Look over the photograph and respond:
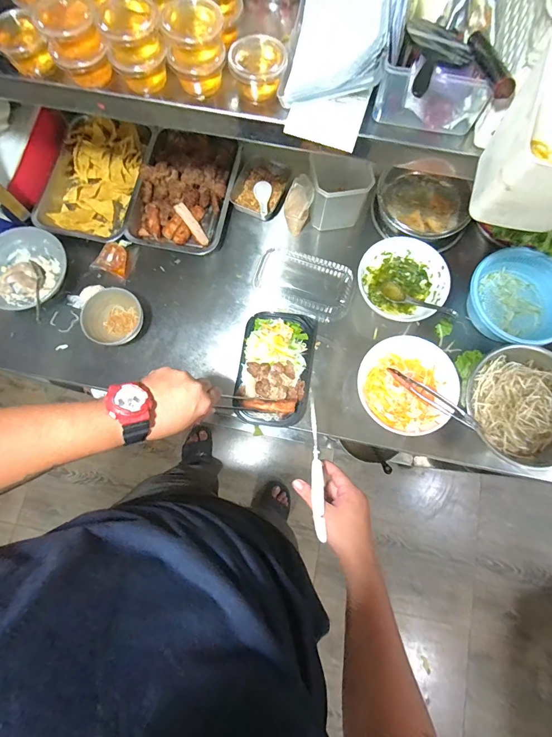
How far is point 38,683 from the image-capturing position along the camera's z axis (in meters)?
0.189

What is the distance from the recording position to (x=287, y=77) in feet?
1.269

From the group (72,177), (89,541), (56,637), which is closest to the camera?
(56,637)

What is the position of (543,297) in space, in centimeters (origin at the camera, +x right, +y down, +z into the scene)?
(54.6, -14.5, 70.6)

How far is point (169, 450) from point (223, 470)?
0.247 metres

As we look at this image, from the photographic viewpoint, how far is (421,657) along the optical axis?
1.338 m

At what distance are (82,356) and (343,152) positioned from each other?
0.639 metres

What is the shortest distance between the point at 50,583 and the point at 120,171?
819 millimetres

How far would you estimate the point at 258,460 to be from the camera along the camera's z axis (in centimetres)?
151.4

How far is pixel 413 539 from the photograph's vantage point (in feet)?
4.646

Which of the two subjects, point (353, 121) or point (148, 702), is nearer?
point (148, 702)

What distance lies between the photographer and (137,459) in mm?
1495

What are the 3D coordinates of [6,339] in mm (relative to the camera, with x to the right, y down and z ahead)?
(-575, -62, 737)

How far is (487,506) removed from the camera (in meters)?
1.455

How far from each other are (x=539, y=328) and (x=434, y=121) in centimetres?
52.6

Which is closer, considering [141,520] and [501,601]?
[141,520]

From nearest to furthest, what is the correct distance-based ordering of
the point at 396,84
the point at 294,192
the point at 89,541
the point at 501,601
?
1. the point at 89,541
2. the point at 396,84
3. the point at 294,192
4. the point at 501,601

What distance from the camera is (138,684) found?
8.61 inches

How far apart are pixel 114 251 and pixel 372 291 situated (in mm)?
558

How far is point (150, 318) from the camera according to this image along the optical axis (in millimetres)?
735

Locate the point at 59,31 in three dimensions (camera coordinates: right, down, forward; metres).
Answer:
(-0.216, -0.335, 0.344)

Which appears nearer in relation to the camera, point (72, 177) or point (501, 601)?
point (72, 177)

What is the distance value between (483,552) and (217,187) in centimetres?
165.9
